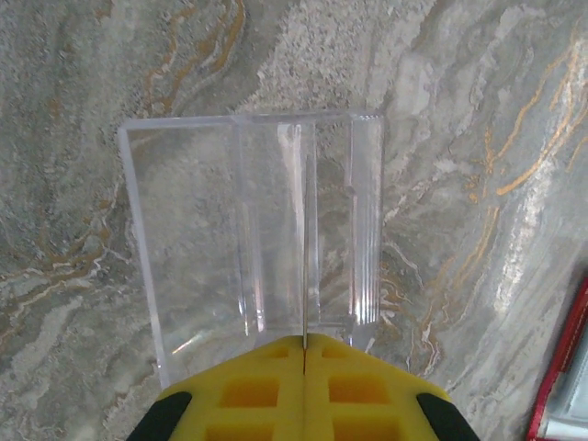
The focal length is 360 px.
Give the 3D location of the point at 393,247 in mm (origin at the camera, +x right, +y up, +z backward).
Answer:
(45, -13, -171)

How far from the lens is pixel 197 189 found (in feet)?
0.555

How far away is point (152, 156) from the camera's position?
6.55 inches

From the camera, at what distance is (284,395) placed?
6.3cm

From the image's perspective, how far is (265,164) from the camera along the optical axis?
16.3cm

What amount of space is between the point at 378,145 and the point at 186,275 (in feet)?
0.369

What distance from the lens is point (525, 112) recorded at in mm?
151

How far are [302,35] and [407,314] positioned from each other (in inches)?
5.45

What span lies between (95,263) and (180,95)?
3.81 inches

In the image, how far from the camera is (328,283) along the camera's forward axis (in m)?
0.178

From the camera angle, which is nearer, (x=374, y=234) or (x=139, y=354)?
(x=374, y=234)

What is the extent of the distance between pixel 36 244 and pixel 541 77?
24.8 centimetres

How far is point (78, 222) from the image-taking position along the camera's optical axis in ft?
0.584

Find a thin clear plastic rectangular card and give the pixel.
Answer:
[248, 230]

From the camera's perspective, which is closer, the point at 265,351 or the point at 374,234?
the point at 265,351

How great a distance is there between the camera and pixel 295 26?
147 millimetres

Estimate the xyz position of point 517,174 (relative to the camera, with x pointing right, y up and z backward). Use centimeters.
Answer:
(9.7, 2.1, -15.8)

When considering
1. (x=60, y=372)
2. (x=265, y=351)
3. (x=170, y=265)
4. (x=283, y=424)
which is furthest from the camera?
(x=60, y=372)
